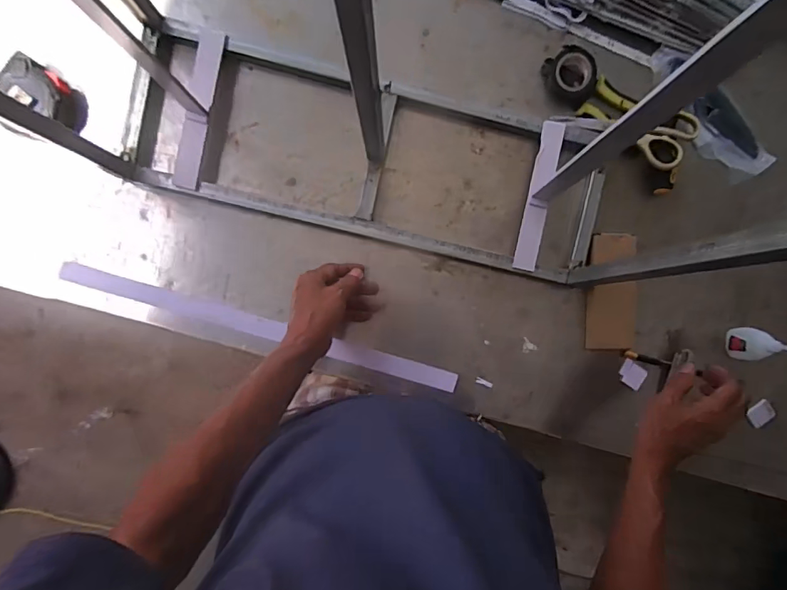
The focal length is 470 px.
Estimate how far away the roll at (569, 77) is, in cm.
61.5
